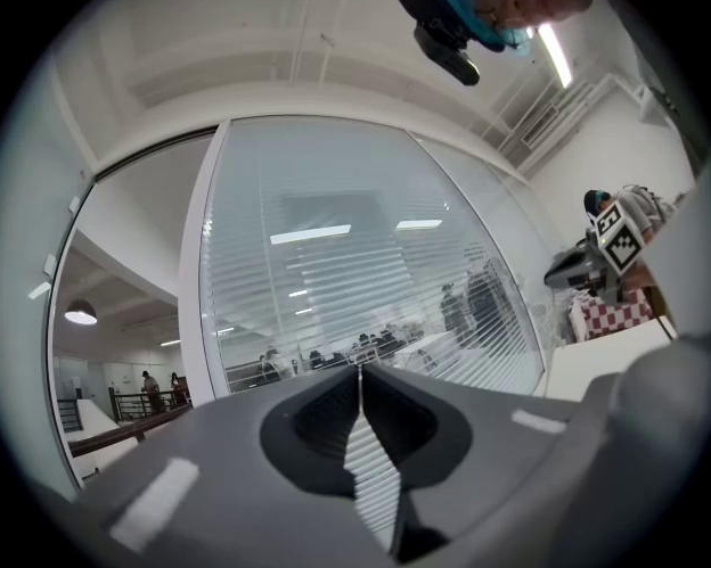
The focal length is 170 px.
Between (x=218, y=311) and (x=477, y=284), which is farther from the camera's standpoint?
(x=477, y=284)

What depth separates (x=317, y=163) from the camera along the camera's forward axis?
1.782 ft

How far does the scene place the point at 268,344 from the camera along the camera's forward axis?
311 millimetres

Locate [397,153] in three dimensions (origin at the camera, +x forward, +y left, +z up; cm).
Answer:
(72.9, -21.1, 66.1)

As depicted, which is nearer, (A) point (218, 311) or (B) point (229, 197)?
(A) point (218, 311)

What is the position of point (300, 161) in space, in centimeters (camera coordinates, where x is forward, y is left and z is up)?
(52.7, 19.9, 44.7)

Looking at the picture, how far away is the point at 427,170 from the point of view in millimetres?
743

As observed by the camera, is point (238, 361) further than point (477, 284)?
No

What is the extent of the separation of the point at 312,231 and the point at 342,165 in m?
0.346

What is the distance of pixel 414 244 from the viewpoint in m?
0.516

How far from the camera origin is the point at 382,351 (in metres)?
0.371

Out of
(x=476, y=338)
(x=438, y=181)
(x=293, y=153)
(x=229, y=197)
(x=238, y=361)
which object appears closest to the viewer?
(x=238, y=361)

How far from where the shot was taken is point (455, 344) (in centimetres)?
42.7

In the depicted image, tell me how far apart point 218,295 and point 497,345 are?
0.809 meters

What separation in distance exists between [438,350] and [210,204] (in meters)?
0.737

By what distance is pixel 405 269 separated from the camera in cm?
47.2

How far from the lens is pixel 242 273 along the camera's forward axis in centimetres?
34.3

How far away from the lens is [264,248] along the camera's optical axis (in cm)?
37.9

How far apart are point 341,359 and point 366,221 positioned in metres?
0.384

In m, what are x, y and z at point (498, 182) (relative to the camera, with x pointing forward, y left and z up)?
(1.166, -1.312, 0.928)

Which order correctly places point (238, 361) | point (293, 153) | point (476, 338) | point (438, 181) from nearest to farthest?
1. point (238, 361)
2. point (476, 338)
3. point (293, 153)
4. point (438, 181)

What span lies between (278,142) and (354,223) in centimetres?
50.8

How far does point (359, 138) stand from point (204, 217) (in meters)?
0.773
